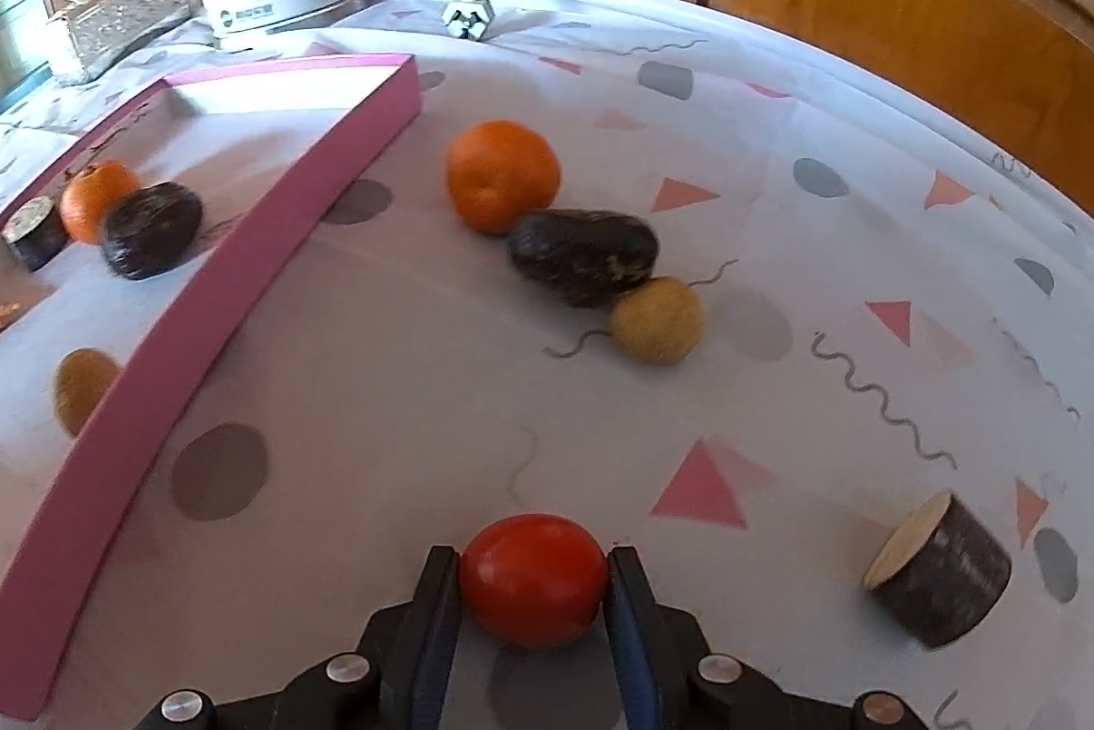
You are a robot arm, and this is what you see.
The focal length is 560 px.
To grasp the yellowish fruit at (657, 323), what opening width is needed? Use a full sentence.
The width across the yellowish fruit at (657, 323) works out to 2.7 cm.
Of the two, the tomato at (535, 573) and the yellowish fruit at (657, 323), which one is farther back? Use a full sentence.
Of the two, the tomato at (535, 573) and the yellowish fruit at (657, 323), the farther is the yellowish fruit.
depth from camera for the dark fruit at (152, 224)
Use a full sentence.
Looking through the camera, the dark fruit at (152, 224) is about 16.2 cm away.
